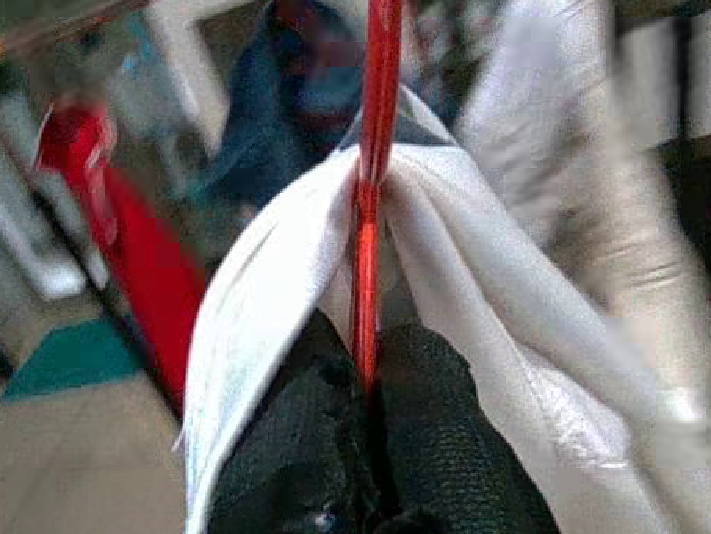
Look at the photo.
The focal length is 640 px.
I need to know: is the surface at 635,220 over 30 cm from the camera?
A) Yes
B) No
A
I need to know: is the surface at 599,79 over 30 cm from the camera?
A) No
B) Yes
B
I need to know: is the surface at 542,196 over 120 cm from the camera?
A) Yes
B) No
B
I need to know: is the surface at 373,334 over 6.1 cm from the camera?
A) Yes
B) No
A
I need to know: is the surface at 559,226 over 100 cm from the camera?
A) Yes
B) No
B
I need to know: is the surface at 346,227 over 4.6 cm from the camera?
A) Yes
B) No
A
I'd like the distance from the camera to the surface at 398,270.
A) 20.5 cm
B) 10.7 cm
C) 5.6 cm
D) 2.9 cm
B
